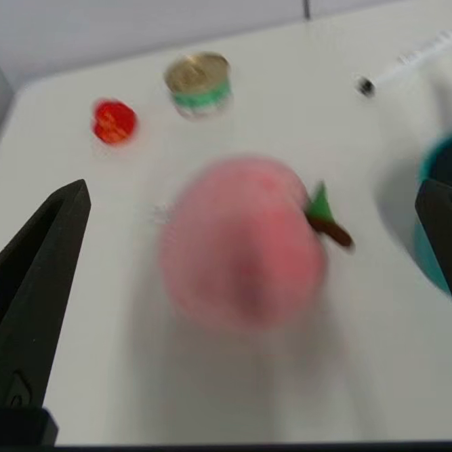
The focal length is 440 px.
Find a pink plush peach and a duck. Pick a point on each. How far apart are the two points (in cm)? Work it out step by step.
Pink plush peach: at (243, 238), depth ~ 23.2 cm
Duck: at (114, 120), depth ~ 42.6 cm
Gap across the image ~ 15.7 cm
Depth gap = 42.6 - 23.2 = 19.4 cm
Straight-line distance = sqrt(gap across the image**2 + depth gap**2) = sqrt(15.7**2 + 19.4**2) = 25.0 cm
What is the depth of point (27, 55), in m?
0.547
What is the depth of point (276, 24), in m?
0.542
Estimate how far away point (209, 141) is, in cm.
41.6
